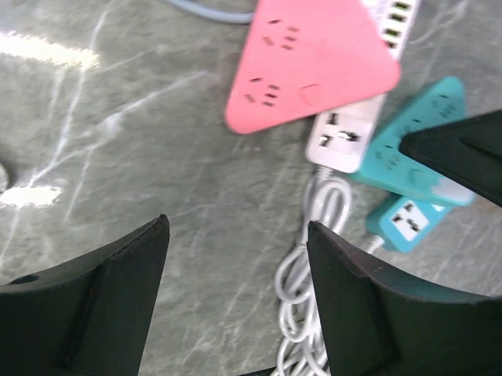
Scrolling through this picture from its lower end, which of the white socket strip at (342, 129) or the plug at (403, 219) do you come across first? the plug
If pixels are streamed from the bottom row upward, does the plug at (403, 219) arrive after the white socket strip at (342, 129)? no
